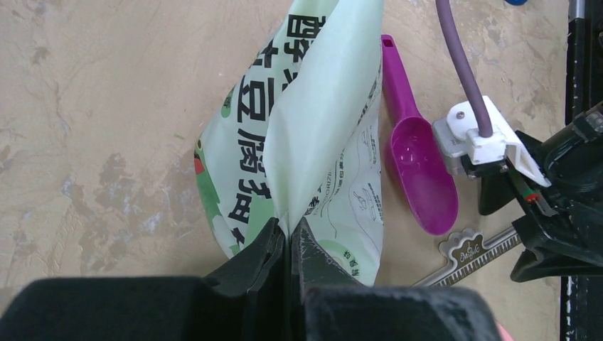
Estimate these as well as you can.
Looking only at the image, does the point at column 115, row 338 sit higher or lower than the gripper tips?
In the image, the point at column 115, row 338 appears lower than the gripper tips.
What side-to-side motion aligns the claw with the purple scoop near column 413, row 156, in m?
Something like 0.126 m right.
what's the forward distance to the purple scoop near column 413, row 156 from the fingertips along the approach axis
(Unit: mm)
159 mm more.
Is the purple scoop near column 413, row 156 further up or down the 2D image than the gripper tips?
The purple scoop near column 413, row 156 is further up in the 2D image.
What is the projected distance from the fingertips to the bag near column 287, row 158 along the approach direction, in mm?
Estimated 11 mm.
